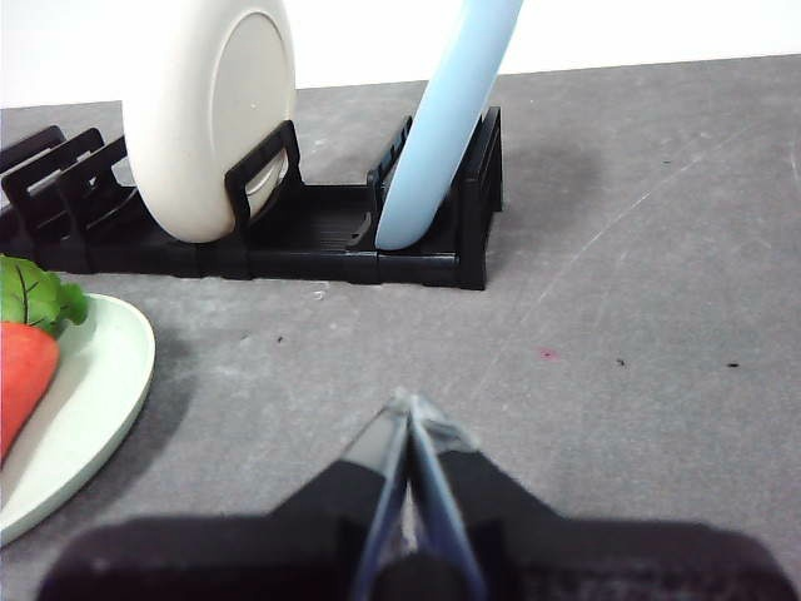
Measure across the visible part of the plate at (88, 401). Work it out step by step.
Actual span ~ 13.6 cm
Edges: (33, 526), (131, 305)
Span in the image = sqrt((131 - 33)**2 + (526 - 305)**2) = 242 px
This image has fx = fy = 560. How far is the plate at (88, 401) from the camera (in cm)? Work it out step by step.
Depth = focal length * actual span / span in the image = 560 * 13.6 / 242 = 31.5 cm
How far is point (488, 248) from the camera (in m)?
0.402
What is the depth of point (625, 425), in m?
0.266
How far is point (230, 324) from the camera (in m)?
0.368
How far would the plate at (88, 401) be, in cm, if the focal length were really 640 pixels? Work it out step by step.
Depth = focal length * actual span / span in the image = 640 * 13.6 / 242 = 36.0 cm
